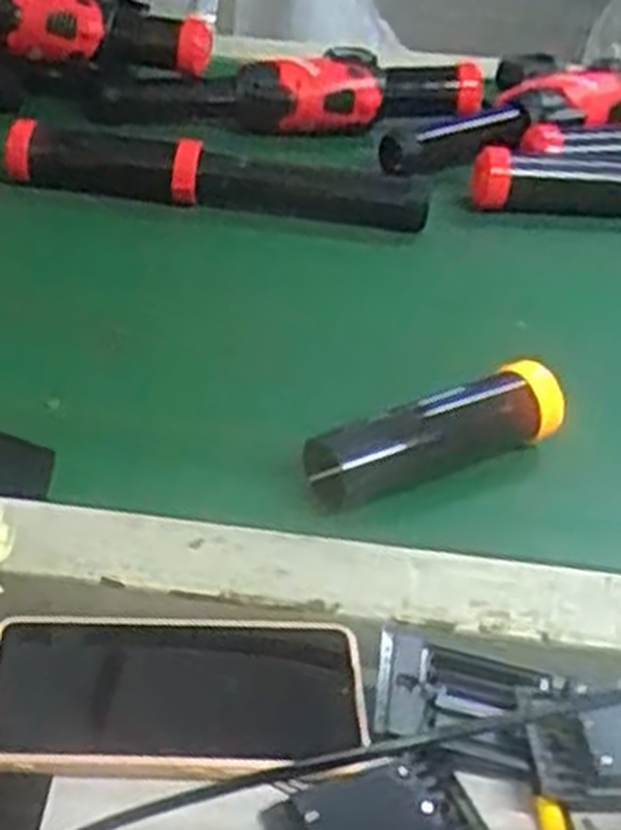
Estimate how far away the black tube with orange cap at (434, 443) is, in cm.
58.5
